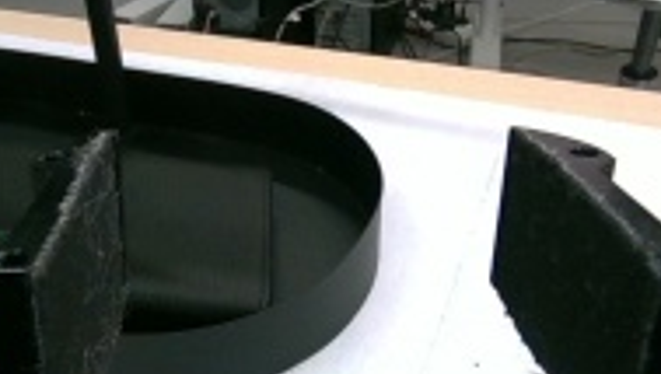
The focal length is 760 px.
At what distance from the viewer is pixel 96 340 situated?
0.095 m

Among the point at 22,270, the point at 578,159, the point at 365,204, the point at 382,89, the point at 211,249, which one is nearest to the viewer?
the point at 22,270

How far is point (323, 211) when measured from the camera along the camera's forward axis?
30.7cm

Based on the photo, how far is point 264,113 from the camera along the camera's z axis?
0.334 metres

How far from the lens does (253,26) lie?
163.4 cm

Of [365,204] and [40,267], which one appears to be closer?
[40,267]

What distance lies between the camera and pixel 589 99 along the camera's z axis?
1.358ft

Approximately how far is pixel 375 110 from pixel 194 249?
0.524 feet

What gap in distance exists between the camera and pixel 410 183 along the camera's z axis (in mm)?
325

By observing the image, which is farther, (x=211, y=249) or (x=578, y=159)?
(x=211, y=249)

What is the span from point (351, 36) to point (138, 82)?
1.478 metres

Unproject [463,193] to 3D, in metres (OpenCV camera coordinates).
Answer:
(0.053, 0.003, 0.318)

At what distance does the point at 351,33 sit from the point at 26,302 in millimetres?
1753

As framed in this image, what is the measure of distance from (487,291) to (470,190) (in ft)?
0.203

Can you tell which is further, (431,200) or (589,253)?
(431,200)

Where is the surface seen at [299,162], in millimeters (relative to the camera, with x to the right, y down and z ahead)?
(-15, -10, 332)

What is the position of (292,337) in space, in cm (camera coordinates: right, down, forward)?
(-1.2, 4.6, 22.9)

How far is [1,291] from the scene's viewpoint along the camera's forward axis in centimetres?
7.4

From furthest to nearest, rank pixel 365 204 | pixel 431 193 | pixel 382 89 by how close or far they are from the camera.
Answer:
pixel 382 89 > pixel 431 193 > pixel 365 204

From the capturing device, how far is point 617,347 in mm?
88

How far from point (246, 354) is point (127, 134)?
16.7 cm

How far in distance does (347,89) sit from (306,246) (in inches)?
5.33

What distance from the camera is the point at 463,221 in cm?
30.2
